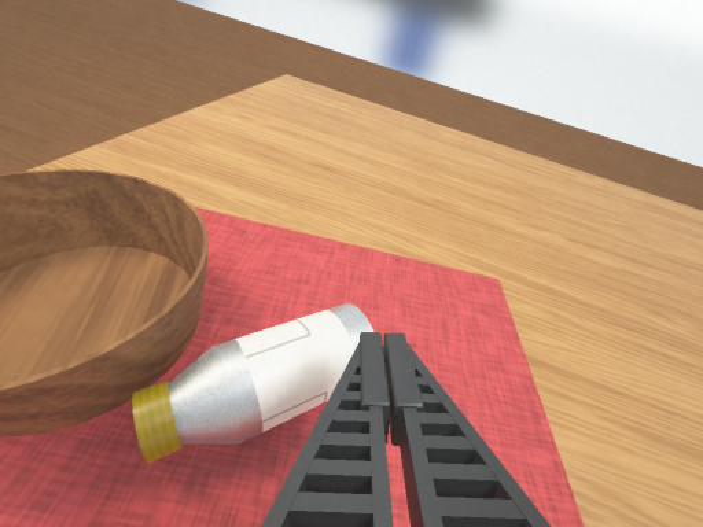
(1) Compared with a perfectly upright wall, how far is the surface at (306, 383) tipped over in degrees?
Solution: 40
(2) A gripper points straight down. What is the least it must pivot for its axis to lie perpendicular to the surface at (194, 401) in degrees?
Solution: 32
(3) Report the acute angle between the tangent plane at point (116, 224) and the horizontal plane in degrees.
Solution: 80
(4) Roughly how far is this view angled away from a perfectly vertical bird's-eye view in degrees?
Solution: 48
